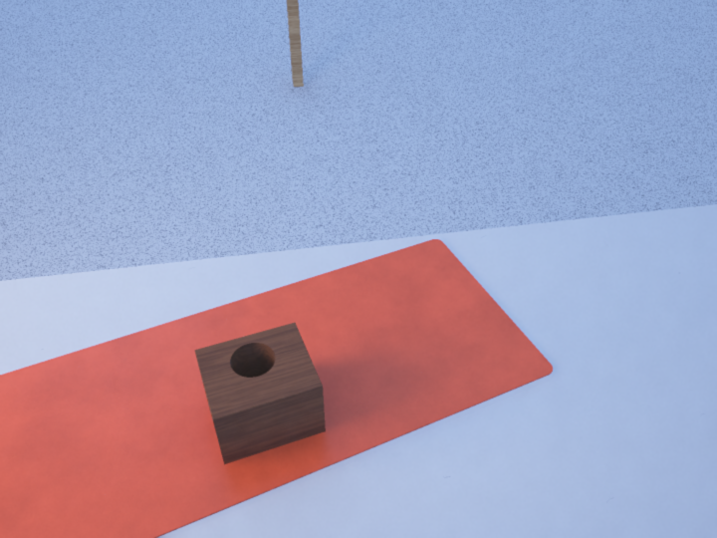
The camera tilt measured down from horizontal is 42 deg.
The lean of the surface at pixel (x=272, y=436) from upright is 0 deg.
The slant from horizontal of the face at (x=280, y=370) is 0 deg.
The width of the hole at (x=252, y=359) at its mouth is 1.6 inches.
